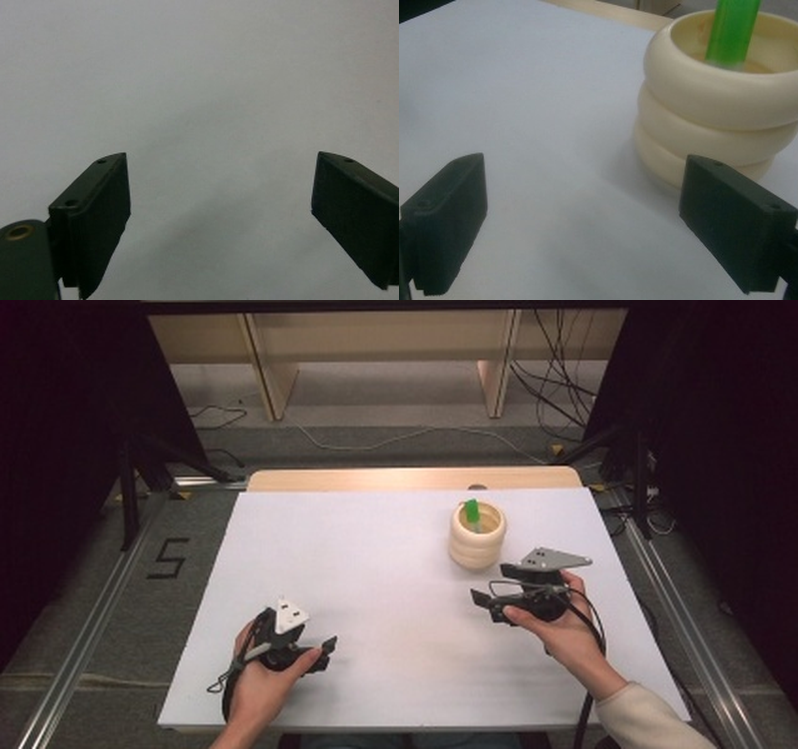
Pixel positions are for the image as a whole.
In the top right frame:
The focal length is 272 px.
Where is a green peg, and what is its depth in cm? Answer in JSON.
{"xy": [732, 32], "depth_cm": 17.2}
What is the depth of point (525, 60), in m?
0.356
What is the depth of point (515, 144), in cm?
26.1
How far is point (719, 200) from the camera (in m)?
0.079
